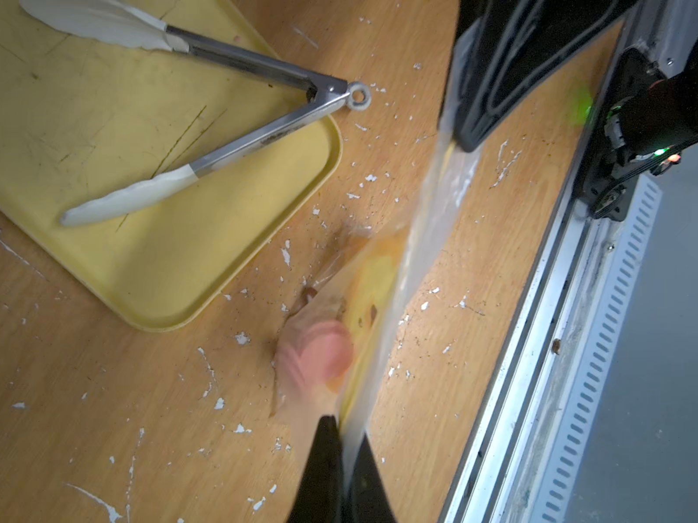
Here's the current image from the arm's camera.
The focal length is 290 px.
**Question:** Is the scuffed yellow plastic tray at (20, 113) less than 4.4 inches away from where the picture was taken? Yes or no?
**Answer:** No

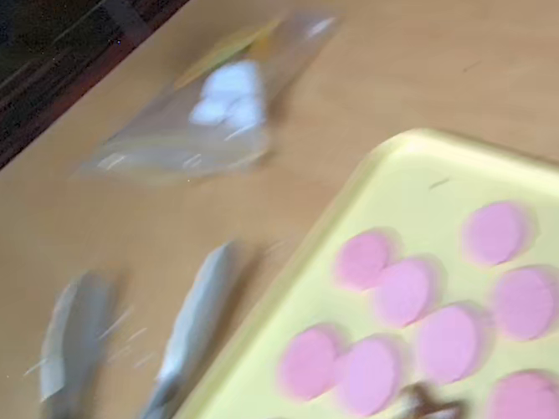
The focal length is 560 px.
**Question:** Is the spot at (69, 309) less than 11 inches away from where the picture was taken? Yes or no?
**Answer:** No

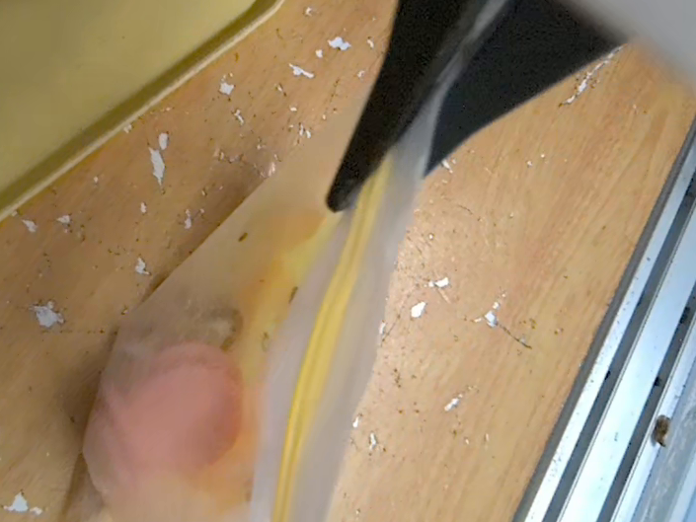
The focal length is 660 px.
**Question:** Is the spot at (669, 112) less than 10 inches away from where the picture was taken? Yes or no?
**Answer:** No

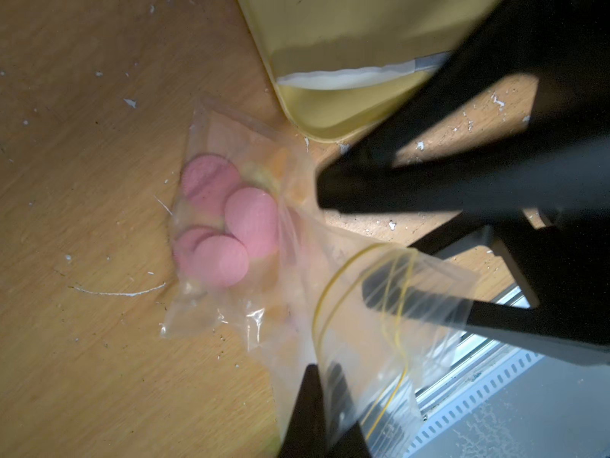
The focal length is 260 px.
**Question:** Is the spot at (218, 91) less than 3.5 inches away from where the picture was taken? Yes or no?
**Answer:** No

